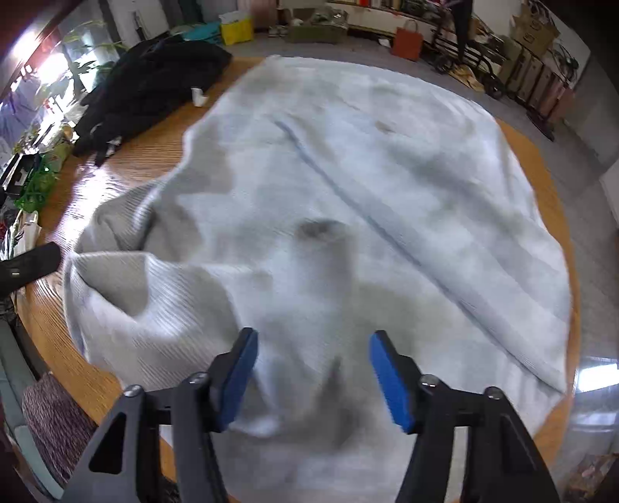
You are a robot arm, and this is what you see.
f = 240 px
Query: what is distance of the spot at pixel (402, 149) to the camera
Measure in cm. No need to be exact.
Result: Close to 21 cm.
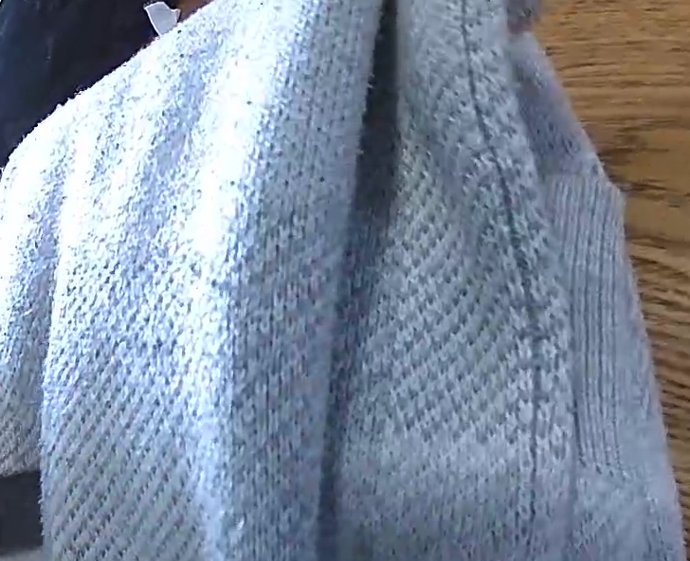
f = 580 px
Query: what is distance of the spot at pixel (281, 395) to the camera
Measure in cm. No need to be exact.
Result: Close to 9 cm.
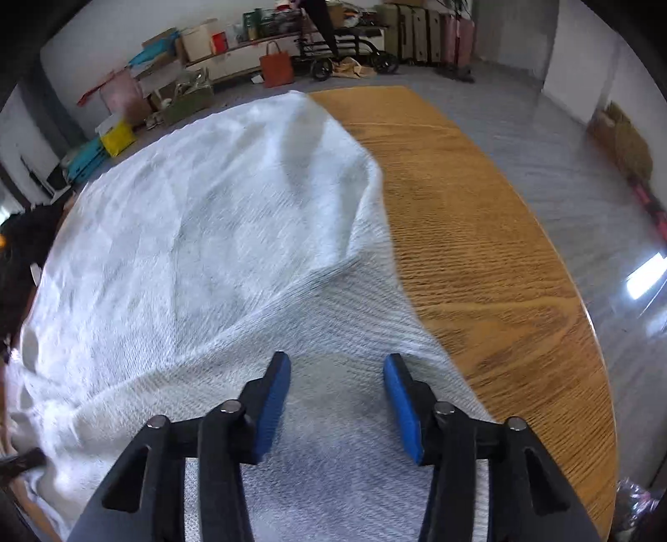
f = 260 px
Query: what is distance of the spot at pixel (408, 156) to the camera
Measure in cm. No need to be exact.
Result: Close to 21 cm.
